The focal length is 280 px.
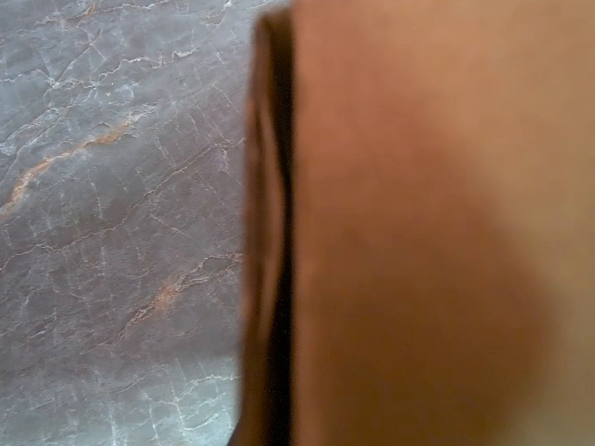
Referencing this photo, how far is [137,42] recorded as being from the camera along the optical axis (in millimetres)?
188

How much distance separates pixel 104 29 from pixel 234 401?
234 millimetres

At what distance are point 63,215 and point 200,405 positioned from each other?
5.16 inches

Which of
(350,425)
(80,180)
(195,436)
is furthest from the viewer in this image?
(80,180)

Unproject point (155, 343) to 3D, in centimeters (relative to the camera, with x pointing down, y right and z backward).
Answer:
(6.2, -7.8, -15.9)

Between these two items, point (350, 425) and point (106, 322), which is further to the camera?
point (106, 322)

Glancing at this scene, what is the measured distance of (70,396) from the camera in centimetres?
15.8

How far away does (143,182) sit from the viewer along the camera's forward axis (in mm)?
173

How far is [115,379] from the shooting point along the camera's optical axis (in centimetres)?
15.8

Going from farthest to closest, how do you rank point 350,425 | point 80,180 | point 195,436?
point 80,180 → point 195,436 → point 350,425

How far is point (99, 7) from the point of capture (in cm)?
19.3

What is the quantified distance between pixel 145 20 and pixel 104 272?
0.511 ft

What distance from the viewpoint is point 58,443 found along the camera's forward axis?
155 millimetres

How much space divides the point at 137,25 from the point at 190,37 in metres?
0.038

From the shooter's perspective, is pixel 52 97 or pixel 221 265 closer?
pixel 221 265

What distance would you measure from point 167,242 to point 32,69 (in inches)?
5.84

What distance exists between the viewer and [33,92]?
7.35 inches

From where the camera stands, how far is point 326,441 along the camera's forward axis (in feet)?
0.328

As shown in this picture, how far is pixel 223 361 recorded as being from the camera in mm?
156

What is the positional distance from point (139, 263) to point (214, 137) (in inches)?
3.24

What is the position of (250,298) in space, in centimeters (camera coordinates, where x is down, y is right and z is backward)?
(3.9, -2.6, -15.9)

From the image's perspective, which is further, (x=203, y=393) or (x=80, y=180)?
(x=80, y=180)

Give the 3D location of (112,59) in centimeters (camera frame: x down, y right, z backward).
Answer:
(-10.1, -12.2, -18.7)
